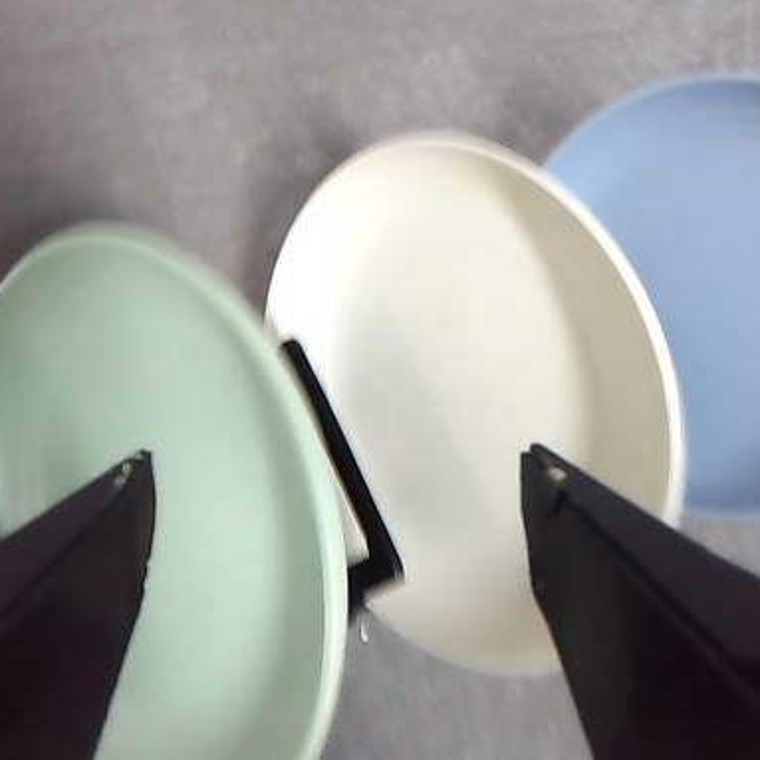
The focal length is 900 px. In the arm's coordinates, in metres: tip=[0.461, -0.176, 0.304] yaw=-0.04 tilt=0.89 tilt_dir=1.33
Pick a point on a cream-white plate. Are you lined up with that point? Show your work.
Cream-white plate: pixel (487, 374)
Where the gripper would land if lowered straight down: (195, 662)
Offset right in the image ~ 0.105 m
Offset up in the image ~ 0.107 m
Image right, in the arm's axes = (cos(yaw), sin(yaw)) = (cos(-0.04), sin(-0.04)) = (0.999, -0.040)
Image up, in the arm's axes = (-sin(yaw), cos(yaw)) = (0.040, 0.999)
Move = offset right * image right + offset up * image up = 0.105 * (0.999, -0.040) + 0.107 * (0.040, 0.999) = (0.109, 0.103) m
New position = tip + move = (0.461, -0.176) + (0.109, 0.103) = (0.570, -0.073) m
Length of the move = sqrt(0.109**2 + 0.103**2) = 0.150 m
Lined up (within 0.02 m)? 0.150 >= 0.02, so no
